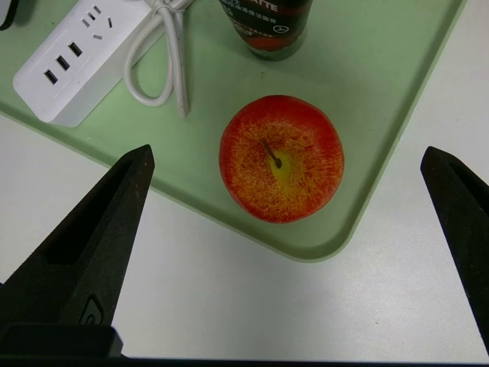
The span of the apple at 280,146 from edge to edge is 7.0 cm.
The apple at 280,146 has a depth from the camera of 19.9 cm.
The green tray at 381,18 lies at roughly 25.1 cm from the camera.
